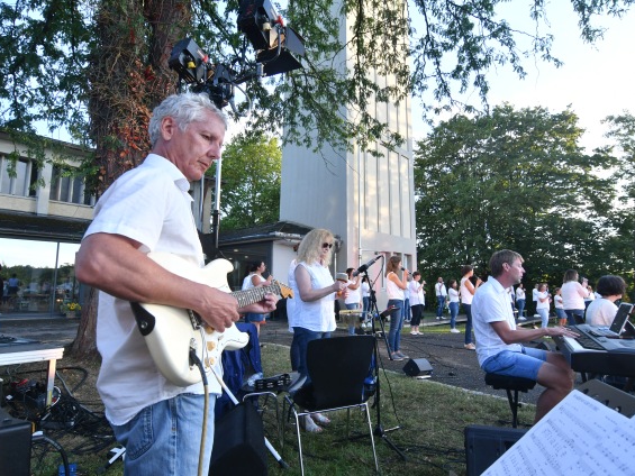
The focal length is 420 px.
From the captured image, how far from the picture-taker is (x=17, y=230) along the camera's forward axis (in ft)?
51.4

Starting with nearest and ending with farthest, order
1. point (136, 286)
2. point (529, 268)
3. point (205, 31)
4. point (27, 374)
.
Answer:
point (136, 286) < point (27, 374) < point (205, 31) < point (529, 268)

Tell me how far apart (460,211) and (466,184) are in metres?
2.48

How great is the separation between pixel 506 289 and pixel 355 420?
2207 mm

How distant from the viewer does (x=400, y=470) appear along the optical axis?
3.40 meters

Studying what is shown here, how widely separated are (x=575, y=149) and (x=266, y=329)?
25.0m

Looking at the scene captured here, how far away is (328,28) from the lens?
830 cm

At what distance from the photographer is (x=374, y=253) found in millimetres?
20078

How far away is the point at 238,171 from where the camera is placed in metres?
33.1

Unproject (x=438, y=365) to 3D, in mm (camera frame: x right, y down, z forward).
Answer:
(2338, 2453, 7914)

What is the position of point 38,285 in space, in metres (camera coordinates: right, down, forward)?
(-11.40, 1.96, 17.39)

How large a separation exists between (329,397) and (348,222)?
51.8 feet

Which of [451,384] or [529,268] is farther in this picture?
[529,268]

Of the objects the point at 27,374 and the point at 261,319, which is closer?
the point at 27,374

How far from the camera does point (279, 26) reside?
176 inches

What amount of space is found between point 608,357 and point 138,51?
6061mm

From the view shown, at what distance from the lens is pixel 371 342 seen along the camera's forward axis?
369 cm

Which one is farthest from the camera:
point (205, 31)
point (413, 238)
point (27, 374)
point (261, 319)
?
point (413, 238)

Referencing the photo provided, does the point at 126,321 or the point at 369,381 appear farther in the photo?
the point at 369,381

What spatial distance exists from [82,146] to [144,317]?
6.22m

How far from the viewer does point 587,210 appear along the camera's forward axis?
26778 millimetres

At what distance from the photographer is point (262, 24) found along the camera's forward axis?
4313 millimetres

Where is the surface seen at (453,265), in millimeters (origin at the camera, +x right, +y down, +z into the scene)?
(9490, 1919, 28651)
